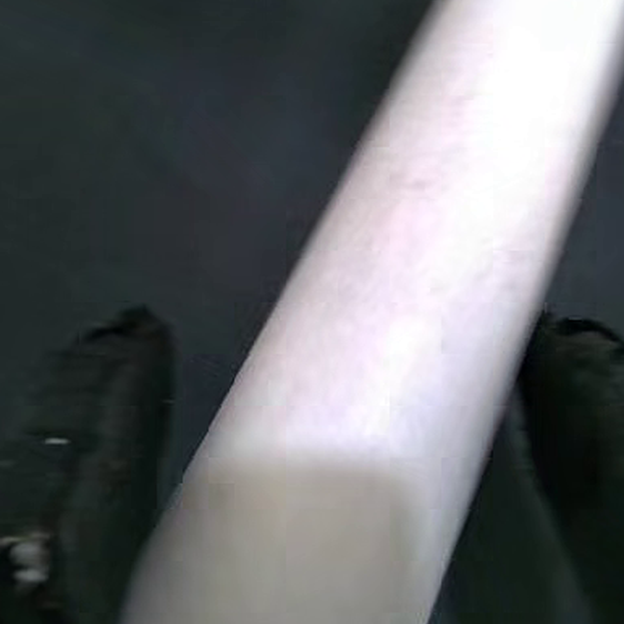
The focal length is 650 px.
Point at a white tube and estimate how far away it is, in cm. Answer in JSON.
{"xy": [303, 547], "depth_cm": 7.7}
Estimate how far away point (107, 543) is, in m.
0.067
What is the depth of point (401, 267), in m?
0.088
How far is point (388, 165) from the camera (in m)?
0.097
